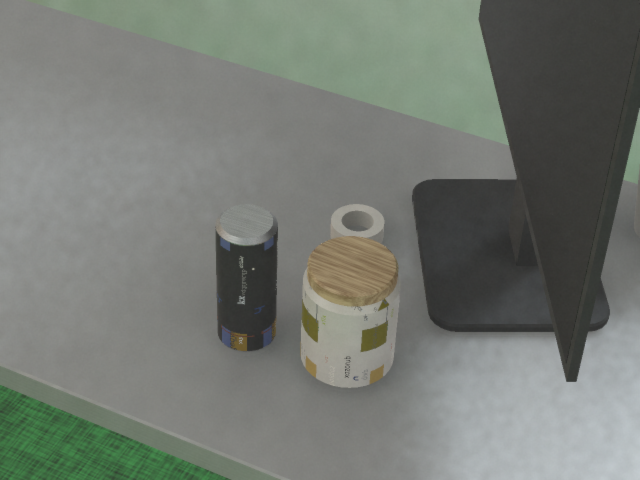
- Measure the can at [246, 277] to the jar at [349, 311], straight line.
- Best guess: 0.10m.
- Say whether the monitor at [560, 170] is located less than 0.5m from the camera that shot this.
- no
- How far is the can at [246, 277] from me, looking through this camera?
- I'd say 1.13m.
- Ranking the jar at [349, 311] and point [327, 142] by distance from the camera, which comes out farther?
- Point [327, 142] is further away.
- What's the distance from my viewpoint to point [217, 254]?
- 1.14m.
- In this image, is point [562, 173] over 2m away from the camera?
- no
